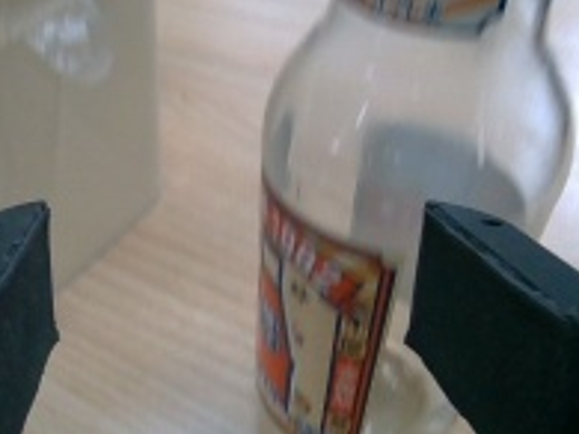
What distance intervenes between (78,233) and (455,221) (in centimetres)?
18.6

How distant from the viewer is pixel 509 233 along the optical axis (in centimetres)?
9.3

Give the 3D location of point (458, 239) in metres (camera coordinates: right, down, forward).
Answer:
(0.022, 0.003, 0.091)

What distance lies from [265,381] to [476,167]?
9.3 centimetres

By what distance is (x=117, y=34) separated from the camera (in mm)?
218

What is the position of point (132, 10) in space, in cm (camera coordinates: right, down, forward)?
(-5.5, -7.3, 22.0)

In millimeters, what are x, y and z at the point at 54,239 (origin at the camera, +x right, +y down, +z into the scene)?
(-90, 9, 237)

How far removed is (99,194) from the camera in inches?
9.83

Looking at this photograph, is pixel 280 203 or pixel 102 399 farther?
pixel 102 399

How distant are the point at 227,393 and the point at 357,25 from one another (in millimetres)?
147

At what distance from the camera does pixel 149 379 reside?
22.6cm

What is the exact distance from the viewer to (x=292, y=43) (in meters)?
0.402

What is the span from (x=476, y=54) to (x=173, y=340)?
6.40 inches

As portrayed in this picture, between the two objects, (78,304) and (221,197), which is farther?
(221,197)

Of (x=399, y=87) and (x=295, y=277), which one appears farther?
(x=295, y=277)

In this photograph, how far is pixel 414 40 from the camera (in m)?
0.113

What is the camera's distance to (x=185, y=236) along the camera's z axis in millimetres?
278

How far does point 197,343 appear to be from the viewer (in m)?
0.238

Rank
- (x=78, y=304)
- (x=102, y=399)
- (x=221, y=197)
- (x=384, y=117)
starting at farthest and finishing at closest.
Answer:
(x=221, y=197) → (x=78, y=304) → (x=102, y=399) → (x=384, y=117)

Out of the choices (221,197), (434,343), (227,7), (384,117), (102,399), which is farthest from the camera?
(227,7)

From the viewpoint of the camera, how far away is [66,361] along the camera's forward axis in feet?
0.750

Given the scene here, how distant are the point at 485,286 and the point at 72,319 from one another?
19.2 cm

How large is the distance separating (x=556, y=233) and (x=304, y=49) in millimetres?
193
